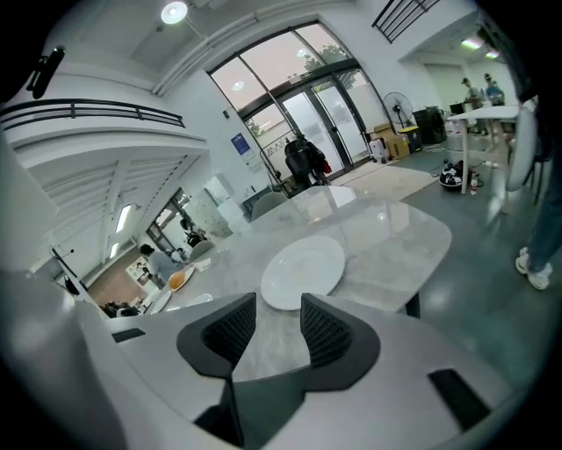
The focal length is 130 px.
Question: nearer the camera? the point at (208, 178) or the point at (300, 211)
Format: JSON
Answer: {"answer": "point at (300, 211)"}

Question: Is the point at (290, 192) nearer to the point the photo was taken from than the point at (372, 279)? Format: JSON
Answer: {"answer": false}

Question: Please estimate how far the point at (372, 279) lies from the point at (321, 121). Measure in meters. Format: JSON
Answer: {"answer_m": 3.74}

Question: depth of the point at (356, 129)
Measure in meters. Format: JSON
Answer: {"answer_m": 2.57}

Question: Depth to the point at (311, 150), please. Measure in meters. Format: JSON
Answer: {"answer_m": 2.49}

Question: Tell me the distance between the camera and the point at (321, 121). Measure in meters. Format: JSON
Answer: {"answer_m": 2.60}

